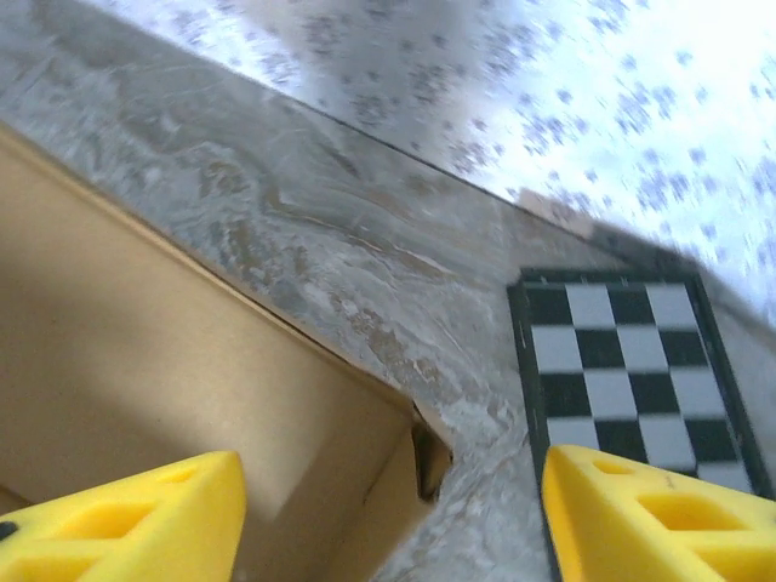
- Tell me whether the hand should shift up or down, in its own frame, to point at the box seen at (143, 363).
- down
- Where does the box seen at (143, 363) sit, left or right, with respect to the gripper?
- left
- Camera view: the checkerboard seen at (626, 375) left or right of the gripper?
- right
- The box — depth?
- approx. 21.0 cm
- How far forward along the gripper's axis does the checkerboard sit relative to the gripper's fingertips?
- approx. 26.4 cm
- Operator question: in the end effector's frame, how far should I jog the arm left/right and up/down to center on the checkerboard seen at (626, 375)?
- right 20.2 cm / down 16.5 cm
